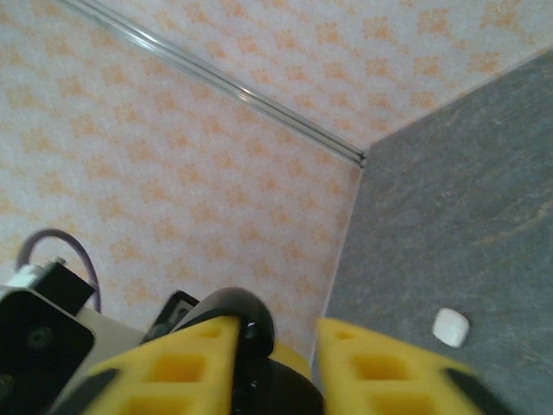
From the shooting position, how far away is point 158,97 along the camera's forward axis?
80.9 cm

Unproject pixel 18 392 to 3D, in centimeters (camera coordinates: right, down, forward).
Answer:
(-9.3, 6.7, 12.0)

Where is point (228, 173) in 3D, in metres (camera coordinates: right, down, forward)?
(-0.128, -0.078, 0.845)

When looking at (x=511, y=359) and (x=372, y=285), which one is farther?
(x=372, y=285)

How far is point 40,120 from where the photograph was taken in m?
0.70

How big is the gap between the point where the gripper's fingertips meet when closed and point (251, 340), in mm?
9

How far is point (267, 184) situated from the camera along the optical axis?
880mm

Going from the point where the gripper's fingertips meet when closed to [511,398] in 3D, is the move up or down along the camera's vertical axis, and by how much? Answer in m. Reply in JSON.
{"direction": "down", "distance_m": 0.181}

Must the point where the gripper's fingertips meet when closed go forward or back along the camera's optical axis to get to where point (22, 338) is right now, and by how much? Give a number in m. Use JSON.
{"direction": "forward", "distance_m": 0.030}

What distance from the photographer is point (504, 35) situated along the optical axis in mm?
539

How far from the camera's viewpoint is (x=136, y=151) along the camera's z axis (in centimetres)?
76.7

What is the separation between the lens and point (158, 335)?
0.17 meters

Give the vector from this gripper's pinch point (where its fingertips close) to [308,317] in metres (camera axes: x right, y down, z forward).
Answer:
(0.073, 0.252, 0.764)

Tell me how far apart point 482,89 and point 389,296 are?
419mm

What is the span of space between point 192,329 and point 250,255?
2.478 feet

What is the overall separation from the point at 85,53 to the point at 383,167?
740 mm

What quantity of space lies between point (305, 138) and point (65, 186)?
596 millimetres

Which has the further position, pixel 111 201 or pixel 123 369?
pixel 111 201

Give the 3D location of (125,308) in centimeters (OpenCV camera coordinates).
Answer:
(-32.2, 21.6, 70.1)

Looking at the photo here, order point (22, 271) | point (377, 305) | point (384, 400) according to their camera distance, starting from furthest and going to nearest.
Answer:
point (377, 305), point (22, 271), point (384, 400)

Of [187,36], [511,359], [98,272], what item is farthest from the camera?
[187,36]

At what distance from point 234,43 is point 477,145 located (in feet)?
1.78

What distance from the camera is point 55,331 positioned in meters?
0.13

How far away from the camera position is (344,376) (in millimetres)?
64

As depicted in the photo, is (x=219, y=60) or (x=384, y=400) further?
(x=219, y=60)

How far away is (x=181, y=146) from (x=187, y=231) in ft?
0.67

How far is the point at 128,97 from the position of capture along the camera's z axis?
0.78 m
